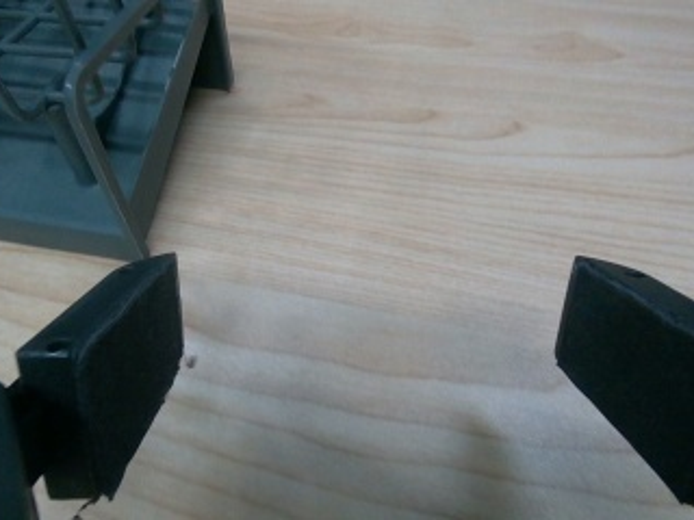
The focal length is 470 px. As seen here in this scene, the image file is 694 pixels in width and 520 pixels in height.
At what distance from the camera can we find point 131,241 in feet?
0.45

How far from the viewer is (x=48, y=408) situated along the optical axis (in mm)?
60

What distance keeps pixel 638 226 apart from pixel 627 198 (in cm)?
1.3

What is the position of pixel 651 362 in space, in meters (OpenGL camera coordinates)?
(0.047, -0.016, -0.075)

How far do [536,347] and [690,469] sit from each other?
0.06 meters

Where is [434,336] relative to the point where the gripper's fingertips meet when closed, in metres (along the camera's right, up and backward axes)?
(0.021, -0.015, -0.020)

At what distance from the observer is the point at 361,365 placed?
126 mm

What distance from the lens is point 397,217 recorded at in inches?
6.20

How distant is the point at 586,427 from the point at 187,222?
0.13 m

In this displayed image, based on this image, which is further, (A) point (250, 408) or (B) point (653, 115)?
(B) point (653, 115)

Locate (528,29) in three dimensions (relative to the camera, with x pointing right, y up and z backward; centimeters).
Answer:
(8.7, 11.1, -23.0)

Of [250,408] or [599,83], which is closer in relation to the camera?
[250,408]

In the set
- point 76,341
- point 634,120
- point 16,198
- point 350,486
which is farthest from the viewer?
point 634,120

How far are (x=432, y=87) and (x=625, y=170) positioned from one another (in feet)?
0.26

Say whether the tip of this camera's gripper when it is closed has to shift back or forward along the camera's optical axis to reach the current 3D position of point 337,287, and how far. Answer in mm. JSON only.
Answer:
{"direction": "forward", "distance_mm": 28}

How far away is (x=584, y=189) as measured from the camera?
167 mm

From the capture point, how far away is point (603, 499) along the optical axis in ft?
0.36

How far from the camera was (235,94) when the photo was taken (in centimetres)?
19.5

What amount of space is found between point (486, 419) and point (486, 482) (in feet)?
0.05

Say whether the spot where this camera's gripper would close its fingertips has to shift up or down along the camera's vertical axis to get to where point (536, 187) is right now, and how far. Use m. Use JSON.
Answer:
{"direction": "up", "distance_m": 0.032}

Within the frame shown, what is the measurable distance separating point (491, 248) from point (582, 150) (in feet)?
0.21

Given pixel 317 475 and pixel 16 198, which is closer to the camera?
pixel 317 475

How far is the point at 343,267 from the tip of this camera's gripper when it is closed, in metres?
0.03

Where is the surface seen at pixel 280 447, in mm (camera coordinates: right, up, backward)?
(-16, -45, -113)

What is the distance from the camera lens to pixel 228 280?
141 mm

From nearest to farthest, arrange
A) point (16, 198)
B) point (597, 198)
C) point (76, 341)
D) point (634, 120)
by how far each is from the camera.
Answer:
1. point (76, 341)
2. point (16, 198)
3. point (597, 198)
4. point (634, 120)

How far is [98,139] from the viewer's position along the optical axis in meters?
0.12
